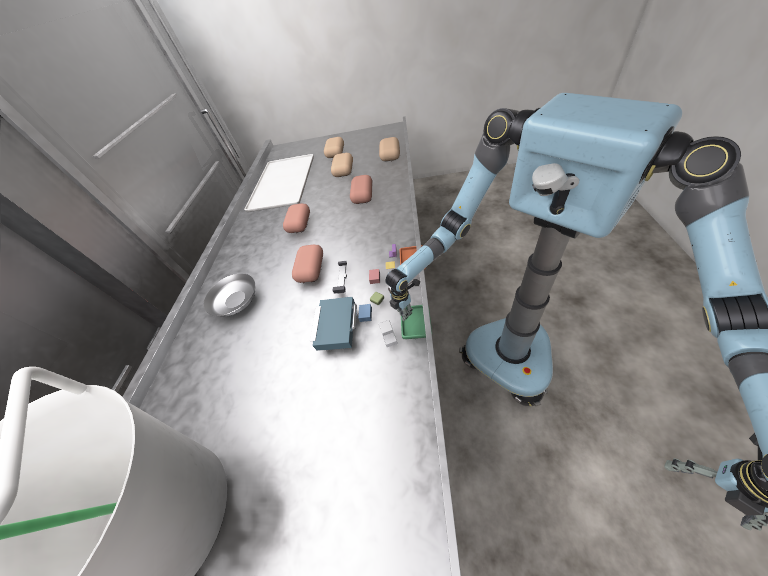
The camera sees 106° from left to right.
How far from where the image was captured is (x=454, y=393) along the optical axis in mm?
1886

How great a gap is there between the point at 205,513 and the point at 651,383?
2.298m

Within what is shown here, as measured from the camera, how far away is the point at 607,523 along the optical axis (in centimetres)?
139.1

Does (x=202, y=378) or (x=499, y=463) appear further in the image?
(x=499, y=463)

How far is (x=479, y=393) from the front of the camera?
1.860 m

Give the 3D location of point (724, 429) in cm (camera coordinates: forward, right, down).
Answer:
(153.6, 180.7, 75.1)

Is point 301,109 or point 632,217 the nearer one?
point 632,217

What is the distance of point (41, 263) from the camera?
53.96 inches

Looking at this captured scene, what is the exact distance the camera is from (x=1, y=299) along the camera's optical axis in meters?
1.228

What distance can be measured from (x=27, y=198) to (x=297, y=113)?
91.79 inches

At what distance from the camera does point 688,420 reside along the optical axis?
1586 millimetres

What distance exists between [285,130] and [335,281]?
94.83 inches

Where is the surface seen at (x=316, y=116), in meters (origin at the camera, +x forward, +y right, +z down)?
(2.990, -0.697, -1.771)

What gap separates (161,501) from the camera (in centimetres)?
69.9

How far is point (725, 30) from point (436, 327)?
2615 millimetres

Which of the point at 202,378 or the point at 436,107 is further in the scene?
the point at 436,107

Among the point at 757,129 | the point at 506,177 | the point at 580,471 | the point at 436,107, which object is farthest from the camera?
the point at 506,177

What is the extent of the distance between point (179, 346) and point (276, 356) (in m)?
0.548

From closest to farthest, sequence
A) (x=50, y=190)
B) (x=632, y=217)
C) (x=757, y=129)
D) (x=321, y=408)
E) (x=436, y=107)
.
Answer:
(x=321, y=408) → (x=50, y=190) → (x=757, y=129) → (x=632, y=217) → (x=436, y=107)

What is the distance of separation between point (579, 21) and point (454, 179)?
158.7 cm

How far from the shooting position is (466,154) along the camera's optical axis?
10.835 ft

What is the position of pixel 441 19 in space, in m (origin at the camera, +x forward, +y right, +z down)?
(2.415, 0.480, -2.240)

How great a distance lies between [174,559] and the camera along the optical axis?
0.750 metres
